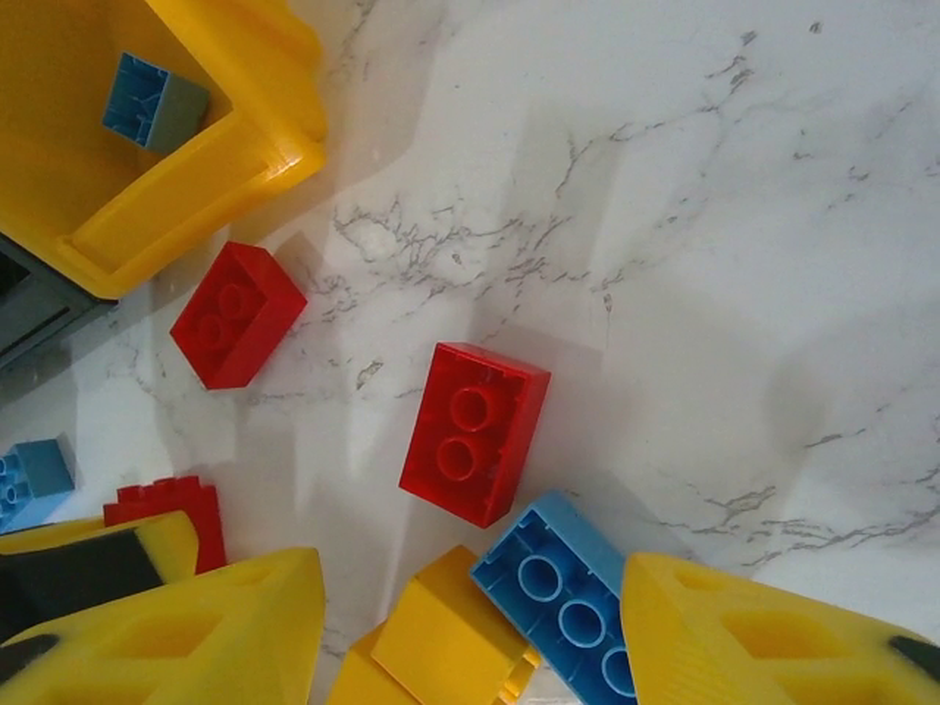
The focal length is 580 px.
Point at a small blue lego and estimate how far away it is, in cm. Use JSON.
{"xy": [157, 106], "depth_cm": 22.3}
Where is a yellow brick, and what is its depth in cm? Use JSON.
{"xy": [445, 645], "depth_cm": 16.6}
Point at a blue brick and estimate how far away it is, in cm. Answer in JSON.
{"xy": [37, 483], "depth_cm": 28.8}
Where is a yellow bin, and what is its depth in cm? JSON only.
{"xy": [106, 209], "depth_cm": 20.8}
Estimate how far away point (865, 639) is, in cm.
6.3
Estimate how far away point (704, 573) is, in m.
0.081
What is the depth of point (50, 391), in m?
0.308
